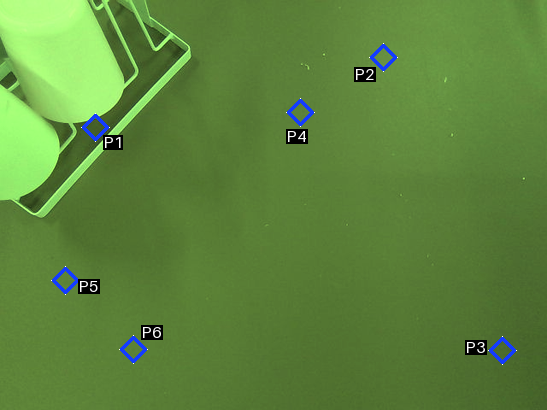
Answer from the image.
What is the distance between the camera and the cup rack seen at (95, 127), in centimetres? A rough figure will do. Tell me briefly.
Somewhere near 43 cm.
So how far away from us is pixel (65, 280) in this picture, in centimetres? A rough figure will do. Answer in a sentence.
Pixel (65, 280) sits about 39 cm away.
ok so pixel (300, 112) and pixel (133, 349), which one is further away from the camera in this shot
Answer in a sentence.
That would be pixel (300, 112).
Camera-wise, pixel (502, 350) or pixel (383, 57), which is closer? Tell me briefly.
Pixel (502, 350), by the look of it.
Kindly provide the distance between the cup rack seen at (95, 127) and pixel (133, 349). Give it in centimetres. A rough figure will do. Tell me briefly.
Straight line: 23 cm.
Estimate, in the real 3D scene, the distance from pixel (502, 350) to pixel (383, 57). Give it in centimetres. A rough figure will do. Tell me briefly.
Close to 35 cm.
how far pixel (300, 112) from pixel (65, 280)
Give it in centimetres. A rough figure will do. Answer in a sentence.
I'd say 30 cm.
